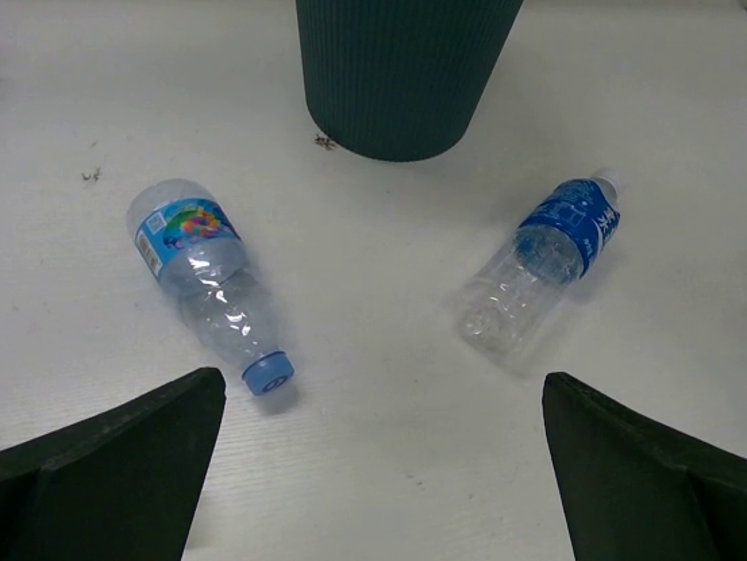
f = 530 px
Put a dot at the midpoint of the blue-label bottle located at (549, 258) and the blue-capped bottle located at (203, 279): is the blue-capped bottle located at (203, 279) to the dot's left or right?
left

Suppose the blue-capped bottle located at (203, 279) moved straight down the image without any sideways drift. Would it end up in the right half of the frame?
no

If the image were mistakenly rotated 180 degrees, which side of centre would the blue-label bottle located at (549, 258) land on, right or left?
left

